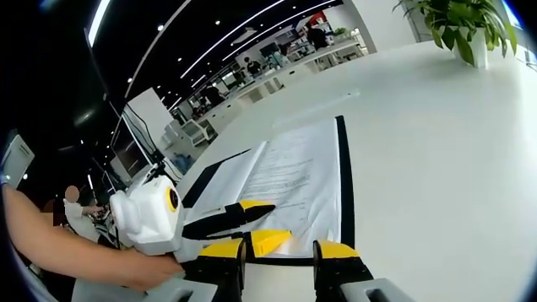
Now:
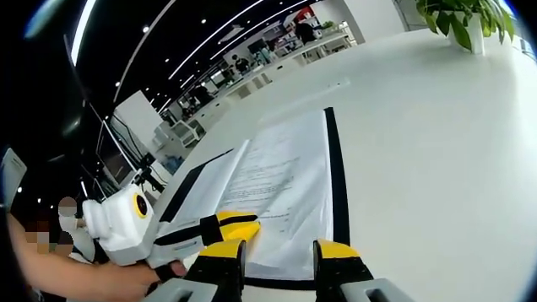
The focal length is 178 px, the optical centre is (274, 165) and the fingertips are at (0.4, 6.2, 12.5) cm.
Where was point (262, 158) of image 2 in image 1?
[278, 158]
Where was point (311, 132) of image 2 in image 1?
[324, 137]
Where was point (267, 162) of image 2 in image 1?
[283, 162]
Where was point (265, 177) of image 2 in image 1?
[282, 175]
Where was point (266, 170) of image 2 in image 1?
[283, 169]
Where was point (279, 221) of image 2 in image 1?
[297, 209]
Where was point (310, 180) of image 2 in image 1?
[323, 178]
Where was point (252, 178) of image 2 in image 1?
[271, 175]
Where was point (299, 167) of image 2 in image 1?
[313, 167]
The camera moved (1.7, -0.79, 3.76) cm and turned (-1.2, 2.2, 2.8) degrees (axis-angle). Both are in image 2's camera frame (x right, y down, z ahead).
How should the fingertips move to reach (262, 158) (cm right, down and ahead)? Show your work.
In image 1: (278, 158)
Lens distortion: small
With the camera's turn undone = (278, 158) rotated by (1.2, -2.2, -2.8) degrees = (271, 154)
Parallax in x = 271 - 262 = 9 px, too small to triangulate
Estimated depth ≈ 31.4 cm
Right of the camera = (x - centre x) × depth / focal length = (262 - 274) × 31.4 / 178 = -2.1 cm
Down from the camera = (y - centre y) × depth / focal length = (158 - 165) × 31.4 / 178 = -1.2 cm
Offset = (right, down, depth) - fingertips = (-2.1, -1.2, 31.4) - (0.4, 6.2, 12.5) = (-2.5, -7.4, 18.9) cm
Between the fingers? no
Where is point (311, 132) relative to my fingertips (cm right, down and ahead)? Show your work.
In image 1: (324, 137)
Lens distortion: small
With the camera's turn undone = (324, 137) rotated by (1.2, -2.2, -2.8) degrees = (315, 131)
Parallax in x = 315 - 311 = 4 px, too small to triangulate
Estimated depth ≈ 29.5 cm
Right of the camera ≈ 6.3 cm
Down from the camera ≈ -5.6 cm
Offset = (right, down, depth) - fingertips = (6.3, -5.6, 29.5) - (0.4, 6.2, 12.5) = (5.9, -11.8, 17.0) cm
Between the fingers? no
